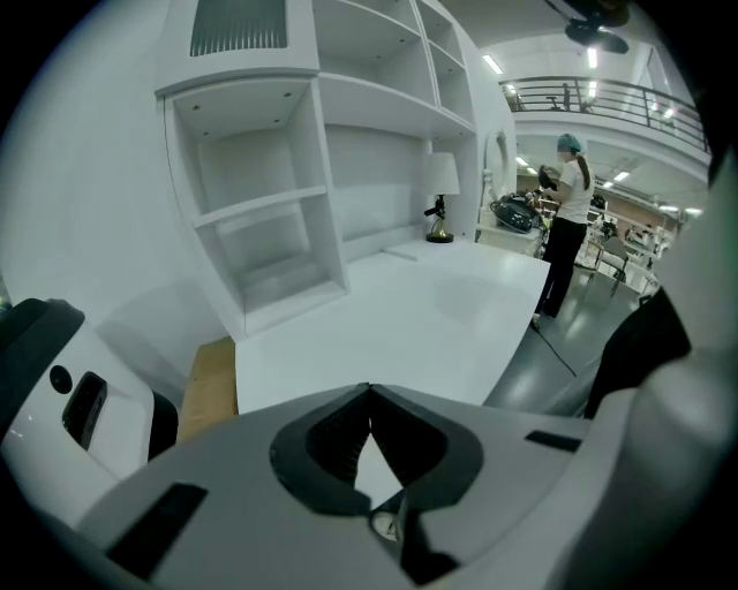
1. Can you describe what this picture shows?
A fisheye view over a gripper shows a white desk with shelves and a lamp, while a person in a white T-shirt and dark trousers stands in a large workspace behind it.
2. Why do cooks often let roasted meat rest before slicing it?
Resting helps the meat hold on to its juices when it is cut.
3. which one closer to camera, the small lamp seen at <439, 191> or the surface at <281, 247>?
the surface at <281, 247>
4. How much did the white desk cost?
The photo doesn't show what the desk cost, so I can't tell.
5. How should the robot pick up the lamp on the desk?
Grip its stem gently, keeping it upright
